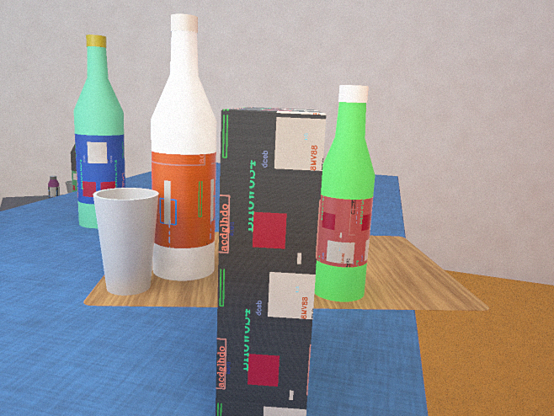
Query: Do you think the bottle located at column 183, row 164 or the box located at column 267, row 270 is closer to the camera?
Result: The box
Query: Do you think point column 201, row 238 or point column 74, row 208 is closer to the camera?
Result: Point column 201, row 238
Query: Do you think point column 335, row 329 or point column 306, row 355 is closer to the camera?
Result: Point column 306, row 355
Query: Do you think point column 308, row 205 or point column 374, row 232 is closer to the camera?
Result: Point column 308, row 205
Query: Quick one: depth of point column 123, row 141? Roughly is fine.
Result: About 758mm
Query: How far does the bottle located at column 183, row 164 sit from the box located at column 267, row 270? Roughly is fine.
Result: About 281mm
